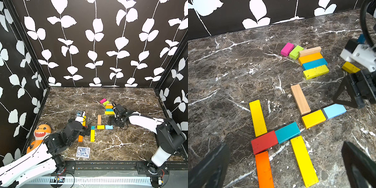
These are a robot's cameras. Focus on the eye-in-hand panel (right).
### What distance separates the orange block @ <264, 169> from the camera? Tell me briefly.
Looks like 24.9 centimetres.

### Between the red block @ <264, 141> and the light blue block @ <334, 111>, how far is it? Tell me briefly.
approx 20.2 centimetres

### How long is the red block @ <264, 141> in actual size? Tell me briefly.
Roughly 5.9 centimetres.

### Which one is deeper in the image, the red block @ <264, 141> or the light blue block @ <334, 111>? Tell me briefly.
The light blue block, I'd say.

